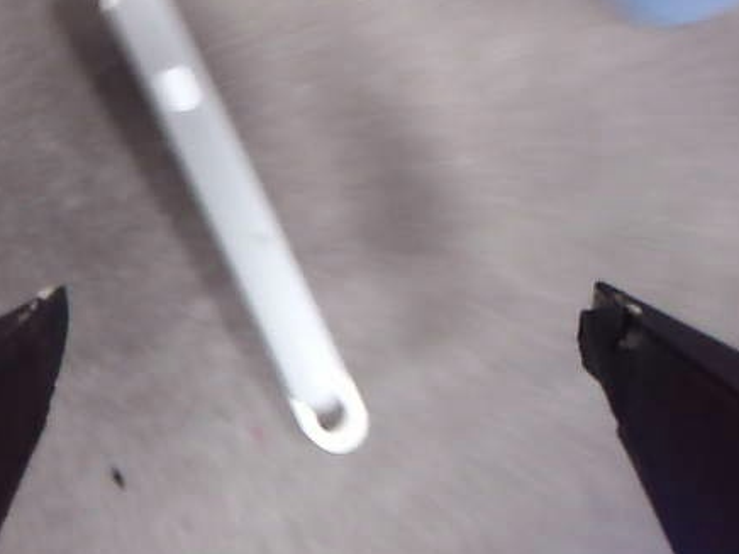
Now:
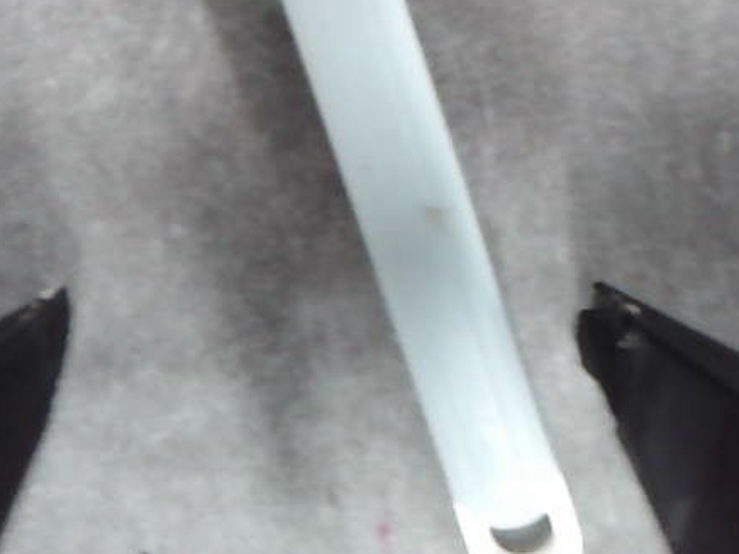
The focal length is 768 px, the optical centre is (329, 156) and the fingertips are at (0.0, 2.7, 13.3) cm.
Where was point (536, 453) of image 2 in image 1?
[330, 354]
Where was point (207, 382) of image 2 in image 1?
[147, 359]
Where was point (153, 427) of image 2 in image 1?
[117, 391]
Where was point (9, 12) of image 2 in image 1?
[17, 163]
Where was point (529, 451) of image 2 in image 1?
[326, 354]
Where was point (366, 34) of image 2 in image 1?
[219, 154]
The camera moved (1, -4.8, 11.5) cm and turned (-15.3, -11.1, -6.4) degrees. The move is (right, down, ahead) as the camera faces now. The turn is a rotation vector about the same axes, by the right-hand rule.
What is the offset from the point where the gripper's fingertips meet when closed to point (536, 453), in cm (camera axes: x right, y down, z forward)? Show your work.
Match in image 1: (330, 354)
Lens distortion: small
With the camera's turn undone = (330, 354) rotated by (15.3, 11.1, 6.4) degrees = (468, 153)
Shift in y = 153 - 453 = -300 px
Pixels from centre = 153 - 156 = -3 px
Depth = (focal length × move down - pixels from centre × move ahead) / shift = (768 × (-4.8) - (-3) × 11.5) / (-300) = (-3686.4 - (-34.5)) / (-300) = -3651.9 / (-300) = 12.2 cm
Right of the camera = (x - centre x) × depth / focal length = (536 - 329) × 12.2 / 768 = 3.3 cm
Down from the camera = (y - centre y) × depth / focal length = (453 - 156) × 12.2 / 768 = 4.7 cm
From the fingertips = (right, down, depth) - fingertips = (3.3, 4.7, 12.2) - (0.0, 2.7, 13.3) = (3.3, 2.0, -1.1) cm
Between the fingers? maybe
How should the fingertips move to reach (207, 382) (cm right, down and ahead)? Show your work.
Match in image 1: (147, 359)
Lens distortion: small
With the camera's turn undone = (147, 359) rotated by (15.3, 11.1, 6.4) degrees = (294, 135)
Shift in y = 135 - 382 = -247 px
Pixels from centre = 135 - 156 = -21 px
Depth = (focal length × move down - pixels from centre × move ahead) / shift = (768 × (-4.8) - (-21) × 11.5) / (-247) = (-3686.4 - (-241.5)) / (-247) = -3444.9 / (-247) = 13.9 cm
Right of the camera = (x - centre x) × depth / focal length = (207 - 329) × 13.9 / 768 = -2.2 cm
Down from the camera = (y - centre y) × depth / focal length = (382 - 156) × 13.9 / 768 = 4.1 cm
From the fingertips = (right, down, depth) - fingertips = (-2.2, 4.1, 13.9) - (0.0, 2.7, 13.3) = (-2.2, 1.4, 0.6) cm
Between the fingers? maybe
